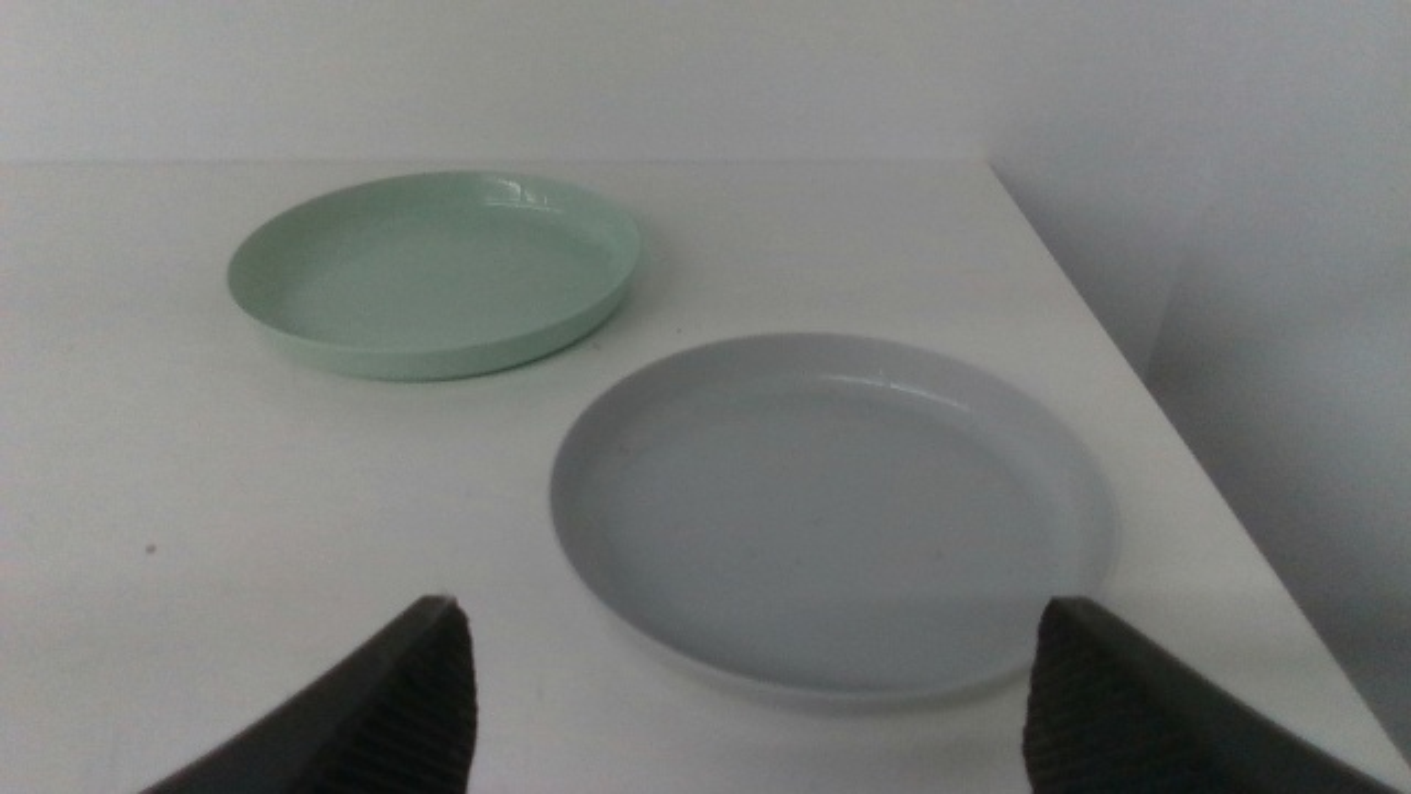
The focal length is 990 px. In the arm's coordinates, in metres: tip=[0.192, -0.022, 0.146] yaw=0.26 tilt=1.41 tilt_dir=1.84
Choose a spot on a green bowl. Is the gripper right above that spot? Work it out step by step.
Green bowl: at (435, 272)
Going straight down, the gripper lands: below the image
Gap right in the image ≈ -0.143 m
Gap up in the image ≈ 0.370 m
Image right, in the arm's axes = (cos(yaw), sin(yaw)) = (cos(0.26), sin(0.26)) = (0.966, 0.257)
Image up, in the arm's axes = (-sin(yaw), cos(yaw)) = (-0.257, 0.966)
Move = gap right · image right + gap up · image up = -0.143 · (0.966, 0.257) + 0.370 · (-0.257, 0.966) = (-0.233, 0.321) m
Goal = tip + move = (0.192, -0.022) + (-0.233, 0.321) = (-0.041, 0.299) m
Distance to move = √((-0.233)² + 0.321²) = 0.397 m
Lined up (within 0.02 m)? 0.397 ≥ 0.02, so no
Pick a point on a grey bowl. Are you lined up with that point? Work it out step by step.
Grey bowl: at (827, 508)
Going straight down, the gripper lands: below the image
Gap right in the image ≈ 0.034 m
Gap up in the image ≈ 0.198 m
Image right, in the arm's axes = (cos(yaw), sin(yaw)) = (cos(0.26), sin(0.26)) = (0.966, 0.257)
Image up, in the arm's axes = (-sin(yaw), cos(yaw)) = (-0.257, 0.966)
Move = gap right · image right + gap up · image up = 0.034 · (0.966, 0.257) + 0.198 · (-0.257, 0.966) = (-0.018, 0.200) m
Goal = tip + move = (0.192, -0.022) + (-0.018, 0.200) = (0.174, 0.178) m
Distance to move = √((-0.018)² + 0.200²) = 0.201 m
Lined up (within 0.02 m)? 0.201 ≥ 0.02, so no
